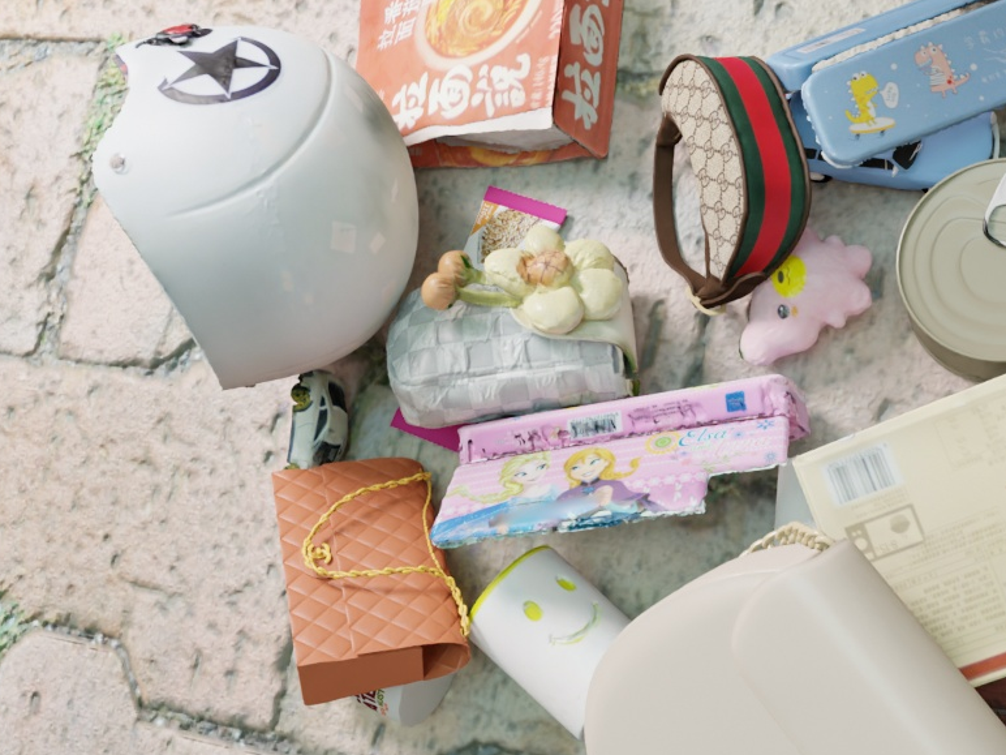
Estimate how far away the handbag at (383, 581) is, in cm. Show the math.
Opposite edges: (353, 460), (389, 687)
Physical span ≈ 15.5 cm
Span in pixels = sqrt((389 - 353)^2 + (687 - 460)^2) = 230 px
Focal length ≈ 1200 px
Depth = focal length * physical span / span in pixels = 1200 * 15.5 / 230 = 80.9 cm
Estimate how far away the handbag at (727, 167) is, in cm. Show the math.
Opposite edges: (717, 56), (717, 310)
Physical span ≈ 16.9 cm
Span in pixels = 310 - 56 = 254 px
Depth = focal length * physical span / span in pixels = 1200 * 16.9 / 254 = 79.8 cm
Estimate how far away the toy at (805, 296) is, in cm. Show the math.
Opposite edges: (858, 245), (754, 365)
Physical span ≈ 10.7 cm
Span in pixels = sqrt((858 - 754)^2 + (365 - 245)^2) = 159 px
Depth = focal length * physical span / span in pixels = 1200 * 10.7 / 159 = 80.8 cm
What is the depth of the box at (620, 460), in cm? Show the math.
Opposite edges: (445, 492), (807, 432)
Physical span ≈ 23.5 cm
Span in pixels = sqrt((807 - 445)^2 + (492 - 432)^2) = 367 px
Depth = focal length * physical span / span in pixels = 1200 * 23.5 / 367 = 76.8 cm
